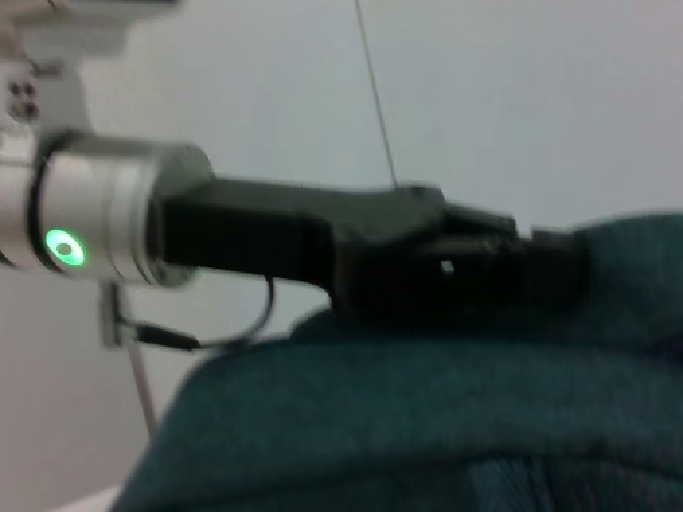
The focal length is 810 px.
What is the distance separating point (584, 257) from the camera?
0.246 metres

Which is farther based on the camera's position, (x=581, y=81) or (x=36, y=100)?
(x=581, y=81)

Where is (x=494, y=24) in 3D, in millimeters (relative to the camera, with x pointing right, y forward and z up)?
(93, 498, 141)

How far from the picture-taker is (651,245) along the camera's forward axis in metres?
0.238

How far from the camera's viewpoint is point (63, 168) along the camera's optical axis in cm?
29.0

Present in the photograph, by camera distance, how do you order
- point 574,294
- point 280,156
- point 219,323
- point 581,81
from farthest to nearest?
point 219,323, point 280,156, point 581,81, point 574,294

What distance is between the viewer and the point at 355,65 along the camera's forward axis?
2.045 feet

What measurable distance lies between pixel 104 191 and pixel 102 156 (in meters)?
0.015

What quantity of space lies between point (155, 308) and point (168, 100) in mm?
334

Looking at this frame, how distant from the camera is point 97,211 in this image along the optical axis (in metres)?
0.283

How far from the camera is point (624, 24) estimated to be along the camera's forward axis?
0.425m

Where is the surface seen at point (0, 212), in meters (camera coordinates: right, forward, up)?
(-0.122, 0.295, 0.015)

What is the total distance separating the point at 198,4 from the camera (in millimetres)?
806

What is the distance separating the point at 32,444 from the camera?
1252mm

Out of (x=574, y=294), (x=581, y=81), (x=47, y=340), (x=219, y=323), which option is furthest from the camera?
(x=47, y=340)

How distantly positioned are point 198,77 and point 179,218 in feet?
1.970

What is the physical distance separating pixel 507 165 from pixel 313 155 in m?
0.230

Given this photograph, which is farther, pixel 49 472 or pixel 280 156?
pixel 49 472

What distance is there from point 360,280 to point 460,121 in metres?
0.321

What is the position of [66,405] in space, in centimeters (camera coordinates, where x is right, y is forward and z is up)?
(-42.4, 126.5, -23.0)

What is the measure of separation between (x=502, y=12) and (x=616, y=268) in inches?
11.45

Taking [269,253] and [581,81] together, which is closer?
[269,253]

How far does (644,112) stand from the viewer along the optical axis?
42.9 centimetres
